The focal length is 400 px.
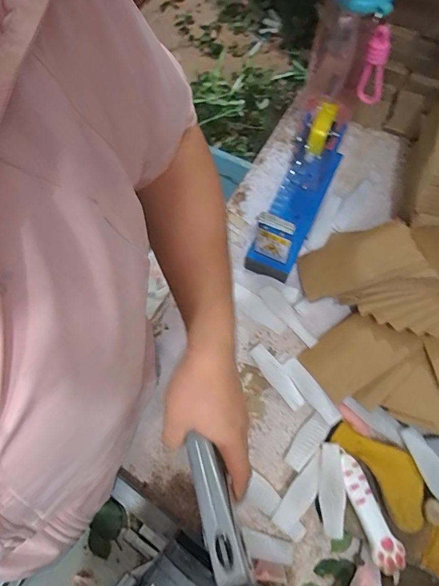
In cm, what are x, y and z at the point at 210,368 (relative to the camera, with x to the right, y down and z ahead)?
(-0.8, 6.4, 34.1)

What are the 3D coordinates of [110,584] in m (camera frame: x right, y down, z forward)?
(-0.112, 0.298, 0.413)

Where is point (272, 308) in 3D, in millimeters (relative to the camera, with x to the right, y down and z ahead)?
(66, 19, 502)

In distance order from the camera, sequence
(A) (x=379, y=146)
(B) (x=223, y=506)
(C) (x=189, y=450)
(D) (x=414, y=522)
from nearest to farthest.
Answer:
(B) (x=223, y=506), (C) (x=189, y=450), (D) (x=414, y=522), (A) (x=379, y=146)

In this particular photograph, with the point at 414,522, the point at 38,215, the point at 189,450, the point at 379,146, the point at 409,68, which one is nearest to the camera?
the point at 38,215

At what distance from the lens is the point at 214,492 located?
0.30m

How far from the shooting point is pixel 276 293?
19.69 inches

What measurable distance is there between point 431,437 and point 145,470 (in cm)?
32.1

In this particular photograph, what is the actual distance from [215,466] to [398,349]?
25.4cm

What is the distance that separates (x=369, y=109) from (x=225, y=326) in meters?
0.46

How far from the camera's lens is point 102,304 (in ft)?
0.69

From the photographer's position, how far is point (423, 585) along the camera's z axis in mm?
398

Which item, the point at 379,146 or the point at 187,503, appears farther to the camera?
the point at 379,146

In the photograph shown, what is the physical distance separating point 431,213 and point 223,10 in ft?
7.08

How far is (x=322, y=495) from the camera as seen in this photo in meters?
0.42

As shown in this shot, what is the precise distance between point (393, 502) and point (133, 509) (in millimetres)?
267

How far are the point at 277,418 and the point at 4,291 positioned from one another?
37.3 cm

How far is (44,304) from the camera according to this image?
7.11 inches

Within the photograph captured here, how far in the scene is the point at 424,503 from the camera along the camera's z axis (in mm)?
398

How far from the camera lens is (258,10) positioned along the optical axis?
6.624ft

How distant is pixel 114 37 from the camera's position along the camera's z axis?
214 millimetres

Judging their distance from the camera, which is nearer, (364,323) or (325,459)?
(325,459)

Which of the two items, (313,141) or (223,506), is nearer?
(223,506)
